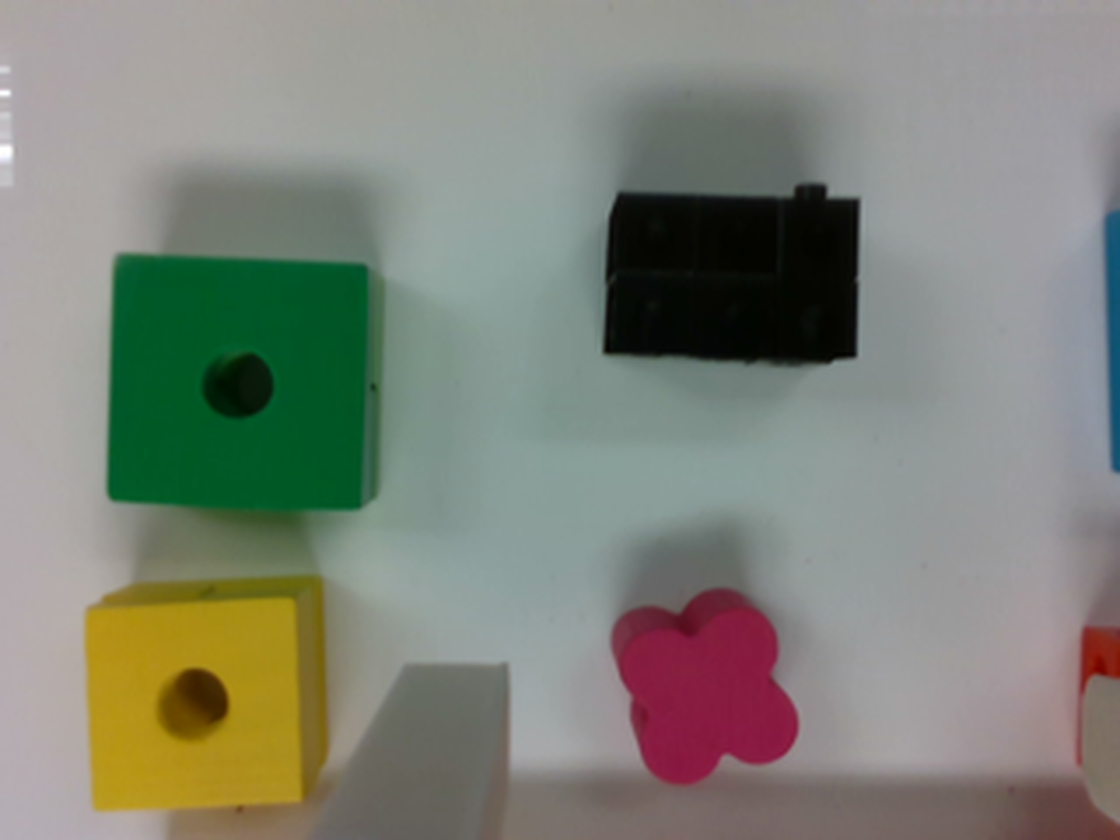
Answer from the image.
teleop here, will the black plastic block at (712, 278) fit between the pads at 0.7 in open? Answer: Nope.
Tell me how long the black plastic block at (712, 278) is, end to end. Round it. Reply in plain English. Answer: The true length of the black plastic block at (712, 278), not its pixel size, is 2 in.
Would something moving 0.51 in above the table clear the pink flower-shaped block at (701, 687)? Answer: Nope.
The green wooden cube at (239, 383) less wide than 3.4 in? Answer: Yep.
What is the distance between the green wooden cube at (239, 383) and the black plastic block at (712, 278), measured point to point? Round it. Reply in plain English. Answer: The direct distance between the green wooden cube at (239, 383) and the black plastic block at (712, 278) works out to 5 in.
